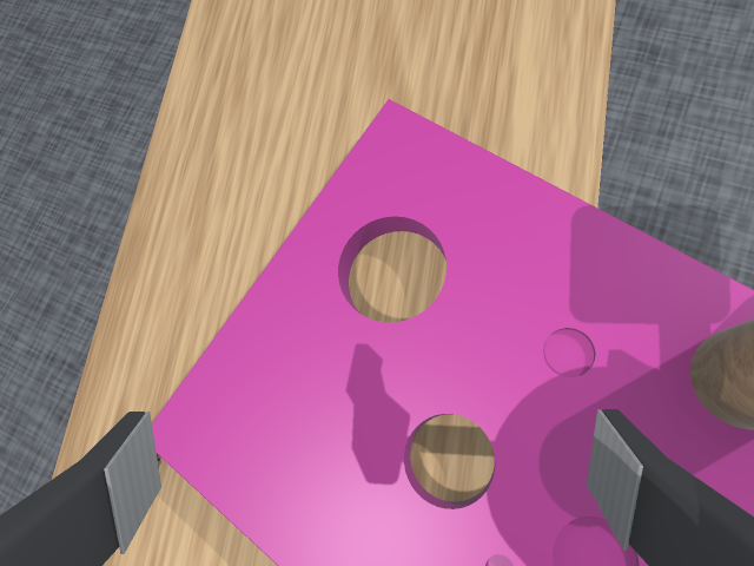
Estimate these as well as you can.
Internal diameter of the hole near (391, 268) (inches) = 2 in
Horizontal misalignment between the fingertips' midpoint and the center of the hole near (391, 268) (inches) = 3 in
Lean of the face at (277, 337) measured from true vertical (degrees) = 90 degrees
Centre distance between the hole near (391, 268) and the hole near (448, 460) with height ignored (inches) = 3 in
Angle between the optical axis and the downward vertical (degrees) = 18 degrees
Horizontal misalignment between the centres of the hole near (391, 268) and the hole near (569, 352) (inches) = 3 in
